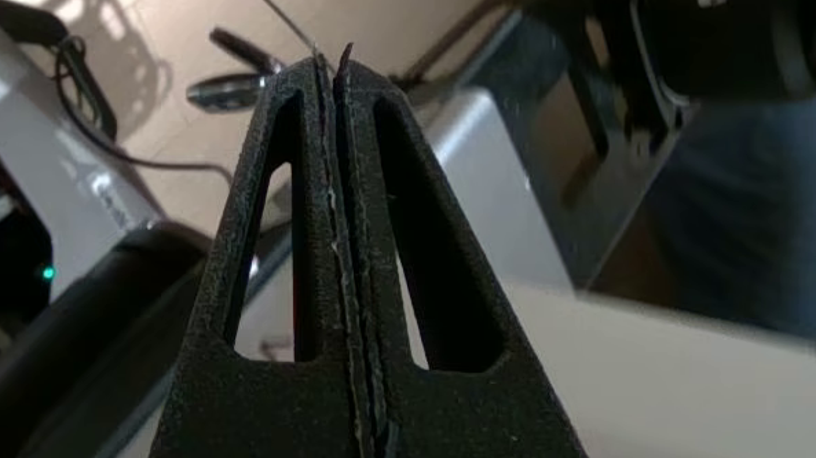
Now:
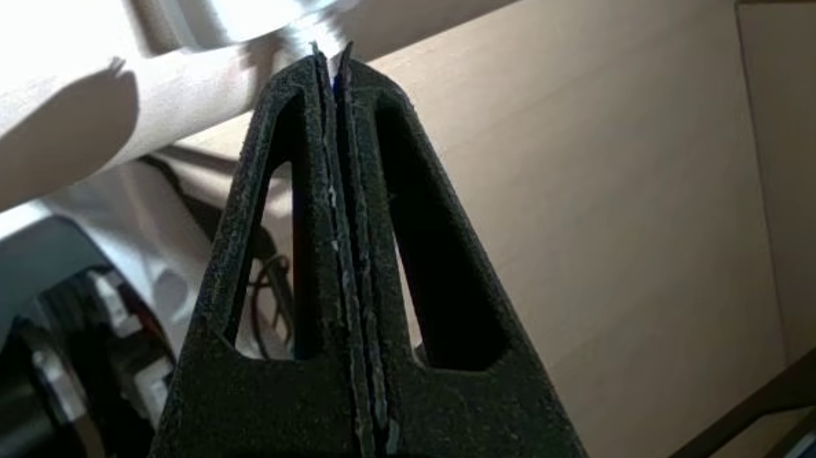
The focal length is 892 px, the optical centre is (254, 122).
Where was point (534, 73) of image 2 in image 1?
out of view
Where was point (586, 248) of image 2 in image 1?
[355, 22]
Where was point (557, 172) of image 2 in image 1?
out of view
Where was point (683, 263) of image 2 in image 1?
[438, 28]
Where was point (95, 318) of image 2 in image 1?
out of view
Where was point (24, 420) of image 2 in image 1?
out of view
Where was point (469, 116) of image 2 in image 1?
out of view
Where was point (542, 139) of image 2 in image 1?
out of view
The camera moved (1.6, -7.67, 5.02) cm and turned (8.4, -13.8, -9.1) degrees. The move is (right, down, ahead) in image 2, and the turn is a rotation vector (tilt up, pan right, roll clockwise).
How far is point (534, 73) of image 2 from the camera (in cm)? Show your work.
Match in image 1: out of view, so can't triangulate
Depth by eye: about 106.7 cm
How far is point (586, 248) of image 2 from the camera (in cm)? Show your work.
Match in image 1: (355, 22)
Lens distortion: small
Corrected for the turn = (355, 22) rotated by (-8.4, 13.8, 9.1) degrees = (587, 187)
Parallax in y = 187 - 248 = -61 px
Pixels from centre = 187 - 122 = 65 px
Depth = (focal length * move down - pixels from centre * move ahead) / parallax = (892 * (-7.67) - 65 * 5.02) / (-61) = (-6841.64 - 326.3) / (-61) = -7167.94 / (-61) = 117.5 cm
